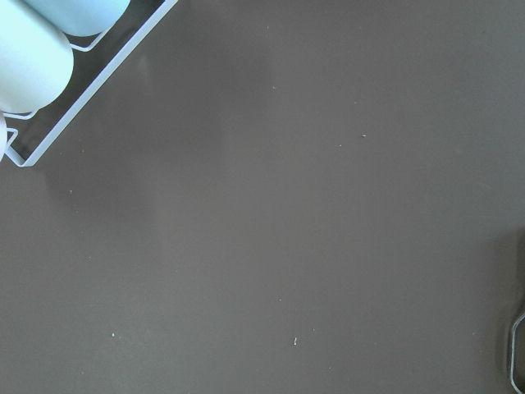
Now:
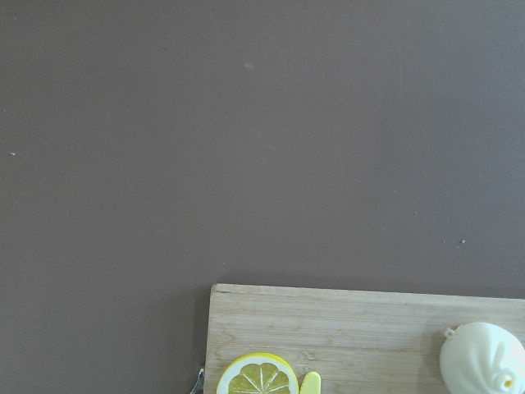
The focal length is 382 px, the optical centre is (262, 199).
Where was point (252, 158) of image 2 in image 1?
out of view
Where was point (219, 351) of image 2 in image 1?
out of view
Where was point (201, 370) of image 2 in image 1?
out of view
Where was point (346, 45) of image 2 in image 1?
out of view
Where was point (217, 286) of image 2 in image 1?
out of view
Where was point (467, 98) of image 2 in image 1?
out of view
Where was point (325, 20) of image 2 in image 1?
out of view
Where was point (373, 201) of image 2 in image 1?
out of view
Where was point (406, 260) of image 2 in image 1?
out of view
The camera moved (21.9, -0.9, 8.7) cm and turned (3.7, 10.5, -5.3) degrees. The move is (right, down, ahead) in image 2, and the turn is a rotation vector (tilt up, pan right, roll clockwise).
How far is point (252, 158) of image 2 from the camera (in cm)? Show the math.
In image 1: out of view, so can't triangulate
Depth ≈ 28.1 cm
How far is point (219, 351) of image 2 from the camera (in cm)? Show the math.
In image 1: out of view, so can't triangulate
Depth ≈ 27.2 cm
